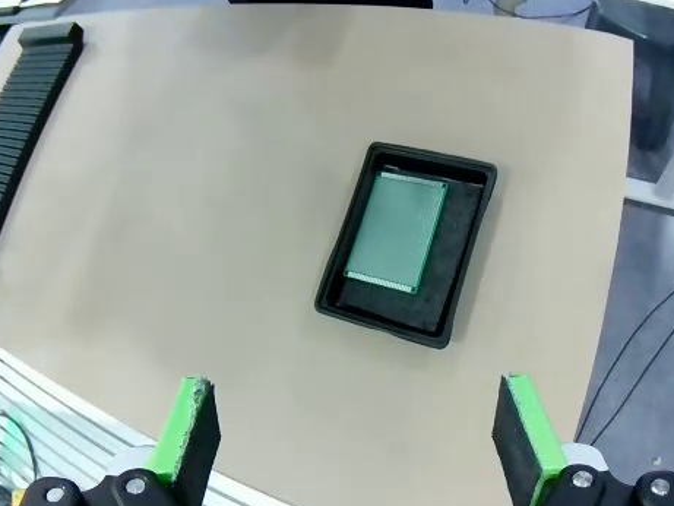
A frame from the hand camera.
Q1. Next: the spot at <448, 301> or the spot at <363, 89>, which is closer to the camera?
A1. spot at <448, 301>

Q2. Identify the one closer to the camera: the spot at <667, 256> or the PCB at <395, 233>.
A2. PCB at <395, 233>

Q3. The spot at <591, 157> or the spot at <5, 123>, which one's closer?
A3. spot at <591, 157>

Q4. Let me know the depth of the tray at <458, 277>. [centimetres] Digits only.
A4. 48.8

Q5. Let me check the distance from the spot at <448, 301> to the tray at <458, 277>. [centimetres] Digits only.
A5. 2.6

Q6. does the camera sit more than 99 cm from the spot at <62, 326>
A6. No.

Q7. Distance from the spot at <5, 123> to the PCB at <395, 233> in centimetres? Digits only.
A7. 74.1

